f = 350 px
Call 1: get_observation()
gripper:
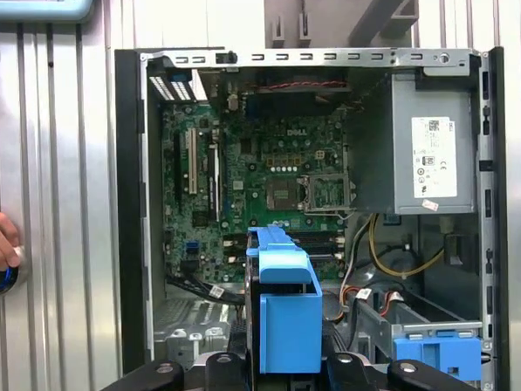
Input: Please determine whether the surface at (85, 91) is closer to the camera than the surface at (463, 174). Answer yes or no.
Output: no
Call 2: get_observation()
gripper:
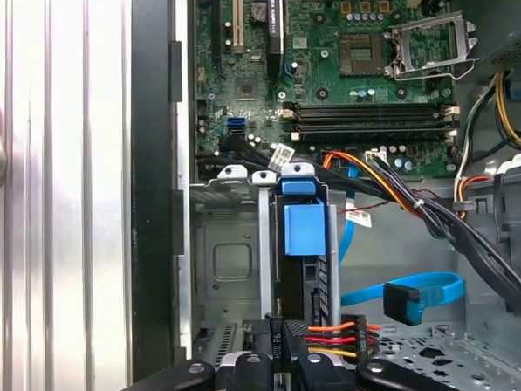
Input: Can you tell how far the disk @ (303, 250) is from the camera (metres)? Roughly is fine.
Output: 0.18 m
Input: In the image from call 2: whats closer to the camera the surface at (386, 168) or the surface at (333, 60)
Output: the surface at (386, 168)
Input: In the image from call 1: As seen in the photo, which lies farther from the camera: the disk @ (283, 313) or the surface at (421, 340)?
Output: the surface at (421, 340)
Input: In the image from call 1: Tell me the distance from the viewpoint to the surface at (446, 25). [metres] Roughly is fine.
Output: 0.51 m
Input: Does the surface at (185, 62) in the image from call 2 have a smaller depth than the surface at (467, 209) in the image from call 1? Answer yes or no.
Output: yes
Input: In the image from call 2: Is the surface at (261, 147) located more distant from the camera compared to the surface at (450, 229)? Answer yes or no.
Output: yes
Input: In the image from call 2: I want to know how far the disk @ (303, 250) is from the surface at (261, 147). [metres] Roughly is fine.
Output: 0.16 m
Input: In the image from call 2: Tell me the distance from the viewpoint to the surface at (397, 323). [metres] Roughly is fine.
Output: 0.33 m
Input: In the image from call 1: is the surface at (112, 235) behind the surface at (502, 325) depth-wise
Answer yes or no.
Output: yes
